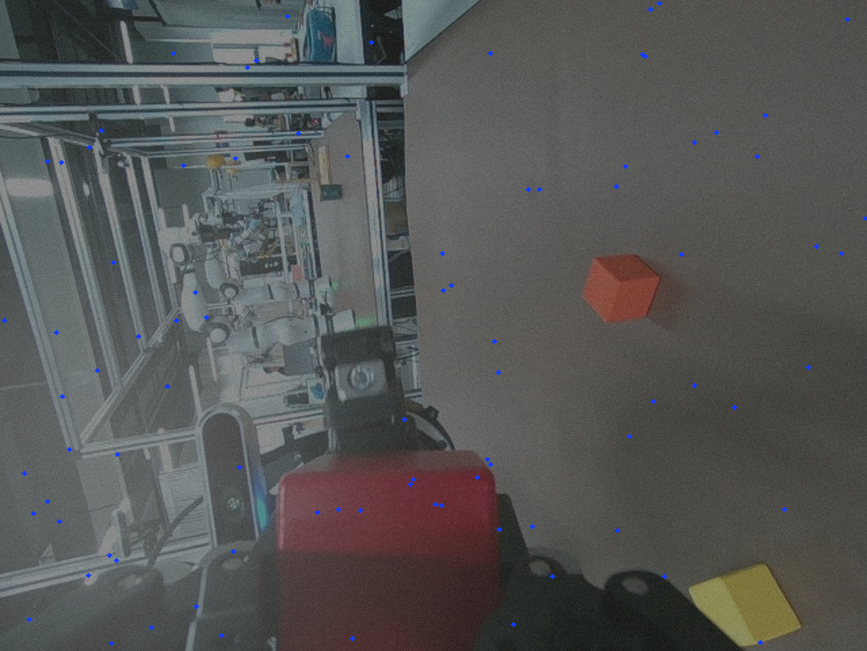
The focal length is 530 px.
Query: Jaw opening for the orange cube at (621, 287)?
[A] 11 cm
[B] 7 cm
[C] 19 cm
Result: B
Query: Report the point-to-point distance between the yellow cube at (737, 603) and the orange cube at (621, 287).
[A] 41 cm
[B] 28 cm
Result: B
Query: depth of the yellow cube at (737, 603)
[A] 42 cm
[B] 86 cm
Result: A
